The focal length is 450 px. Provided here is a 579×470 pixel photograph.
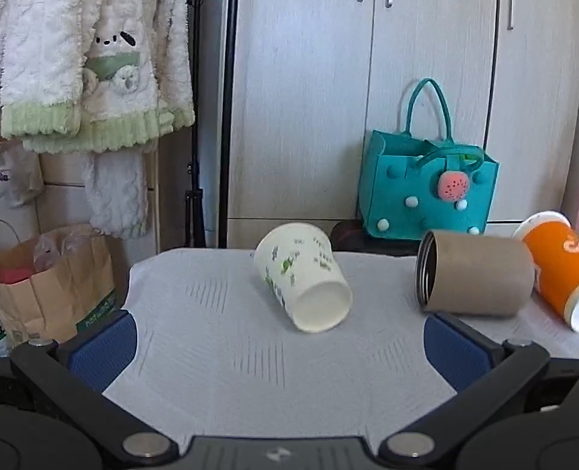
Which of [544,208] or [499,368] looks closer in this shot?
[499,368]

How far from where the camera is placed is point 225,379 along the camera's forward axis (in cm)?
29.8

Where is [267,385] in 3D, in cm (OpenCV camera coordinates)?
(-1.5, 10.4, 29.9)

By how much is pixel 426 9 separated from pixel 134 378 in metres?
1.027

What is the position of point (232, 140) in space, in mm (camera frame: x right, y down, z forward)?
(-133, -219, 1024)

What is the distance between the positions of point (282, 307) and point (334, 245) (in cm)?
64.9

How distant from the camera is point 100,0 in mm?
567

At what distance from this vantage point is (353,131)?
1050mm

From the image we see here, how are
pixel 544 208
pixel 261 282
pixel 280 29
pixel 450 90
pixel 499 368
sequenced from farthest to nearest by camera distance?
pixel 544 208 → pixel 450 90 → pixel 280 29 → pixel 261 282 → pixel 499 368

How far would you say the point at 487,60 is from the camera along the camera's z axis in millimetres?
1020

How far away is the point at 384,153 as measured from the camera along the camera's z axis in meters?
0.931

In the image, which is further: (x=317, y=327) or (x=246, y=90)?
(x=246, y=90)

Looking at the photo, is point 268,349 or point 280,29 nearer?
point 268,349

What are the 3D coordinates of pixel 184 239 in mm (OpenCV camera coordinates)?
(-323, 15, 1367)

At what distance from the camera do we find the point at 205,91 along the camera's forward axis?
1.213m

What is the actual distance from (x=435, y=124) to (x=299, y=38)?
397 millimetres

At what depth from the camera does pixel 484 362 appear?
4.02 inches

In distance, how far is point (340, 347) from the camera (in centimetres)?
34.5

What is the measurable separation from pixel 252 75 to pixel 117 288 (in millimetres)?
709

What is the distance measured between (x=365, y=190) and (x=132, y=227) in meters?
0.564

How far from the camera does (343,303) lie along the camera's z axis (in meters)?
0.360

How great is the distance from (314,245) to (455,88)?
854mm

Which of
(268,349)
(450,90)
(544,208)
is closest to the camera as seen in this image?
(268,349)
